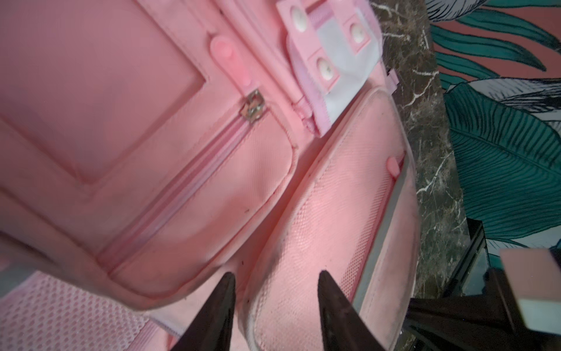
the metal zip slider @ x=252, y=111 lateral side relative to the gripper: Left.
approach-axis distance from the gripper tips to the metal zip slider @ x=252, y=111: 48 mm.
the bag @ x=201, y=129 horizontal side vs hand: Left.
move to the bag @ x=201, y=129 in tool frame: Left 35 mm, up 60 mm and forward 35 mm.
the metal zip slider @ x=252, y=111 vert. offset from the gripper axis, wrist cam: Up 66 mm.
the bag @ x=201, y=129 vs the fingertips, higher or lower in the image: Higher.
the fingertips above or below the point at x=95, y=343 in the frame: Above.
